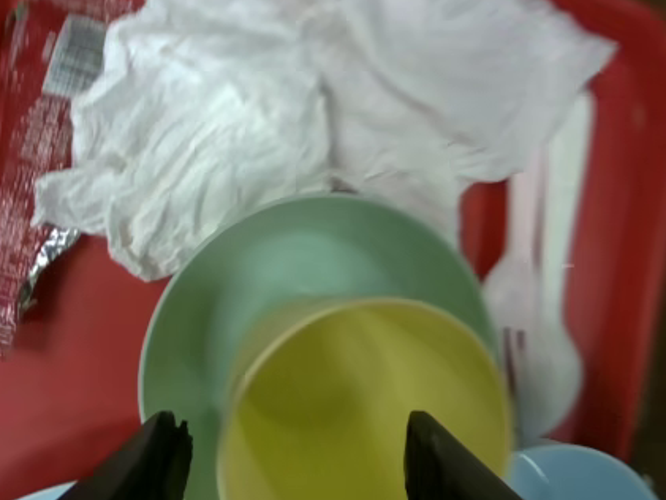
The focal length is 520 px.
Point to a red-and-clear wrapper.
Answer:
(26, 176)

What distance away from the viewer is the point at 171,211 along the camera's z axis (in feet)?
0.586

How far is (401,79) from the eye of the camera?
8.14 inches

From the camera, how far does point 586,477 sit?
0.210m

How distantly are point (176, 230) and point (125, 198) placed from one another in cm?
2.0

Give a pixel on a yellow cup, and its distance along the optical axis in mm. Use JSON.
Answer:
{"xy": [367, 413], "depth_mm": 200}

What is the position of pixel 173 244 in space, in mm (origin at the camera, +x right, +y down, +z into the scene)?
(-58, -2, 183)

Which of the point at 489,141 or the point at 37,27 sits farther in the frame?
the point at 489,141

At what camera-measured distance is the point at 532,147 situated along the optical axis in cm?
22.4

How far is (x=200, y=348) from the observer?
0.189 metres

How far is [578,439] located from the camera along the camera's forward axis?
0.248 meters

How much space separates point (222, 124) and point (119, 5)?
0.204ft

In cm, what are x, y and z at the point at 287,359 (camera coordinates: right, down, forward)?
(-1.9, 4.4, 20.4)

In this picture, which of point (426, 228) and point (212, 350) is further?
point (212, 350)

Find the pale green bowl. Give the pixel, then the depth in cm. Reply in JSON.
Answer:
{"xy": [280, 279], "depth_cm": 20.4}

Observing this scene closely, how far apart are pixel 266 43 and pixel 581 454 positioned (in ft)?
0.622

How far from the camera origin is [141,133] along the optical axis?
0.569 ft

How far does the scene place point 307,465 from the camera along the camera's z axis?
186 millimetres

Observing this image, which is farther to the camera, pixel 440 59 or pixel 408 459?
pixel 440 59

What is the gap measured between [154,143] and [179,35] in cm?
3.7
